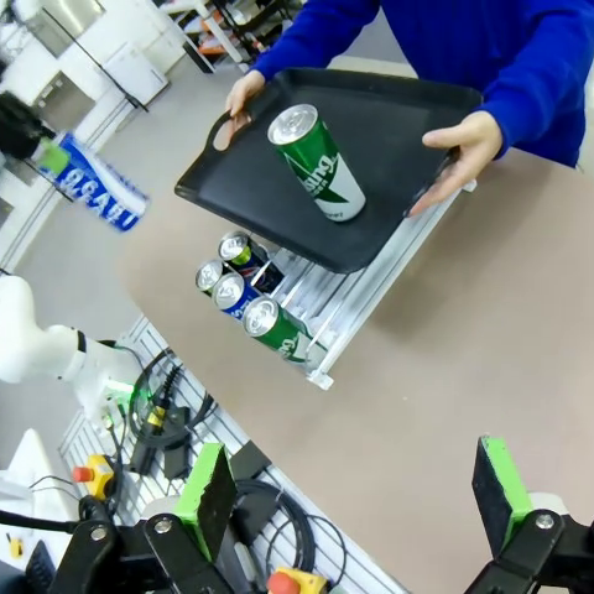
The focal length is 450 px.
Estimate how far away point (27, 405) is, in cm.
247.2
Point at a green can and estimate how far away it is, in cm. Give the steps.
Position in the image: (270, 324)
Endpoints: (274, 349), (294, 317)
Apparent span = √((294 − 274)² + (349 − 317)²) = 38 px
Actual span ≈ 4.6 cm
Depth = focal length × actual span / apparent span = 450 × 4.6 / 38 = 54.5 cm
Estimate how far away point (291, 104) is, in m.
0.68
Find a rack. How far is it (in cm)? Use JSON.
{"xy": [333, 302], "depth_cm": 65.4}
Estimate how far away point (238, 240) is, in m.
0.62
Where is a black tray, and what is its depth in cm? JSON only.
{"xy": [378, 116], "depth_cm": 58.7}
